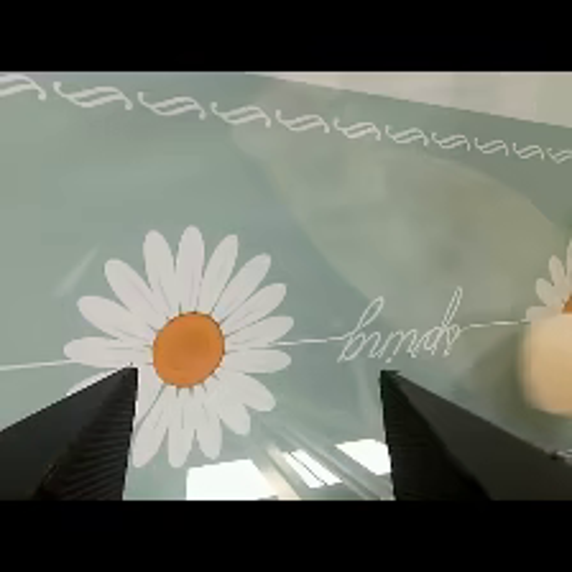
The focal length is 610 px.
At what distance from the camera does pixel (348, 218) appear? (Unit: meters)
Somewhere near 0.339 m.

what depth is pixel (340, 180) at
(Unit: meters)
Roughly 0.331 m.

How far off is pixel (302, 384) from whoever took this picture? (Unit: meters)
Pixel (302, 384) sits about 0.345 m away.

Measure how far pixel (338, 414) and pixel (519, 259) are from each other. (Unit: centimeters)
~17.1 cm

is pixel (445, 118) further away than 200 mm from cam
Yes

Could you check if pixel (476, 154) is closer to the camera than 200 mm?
No

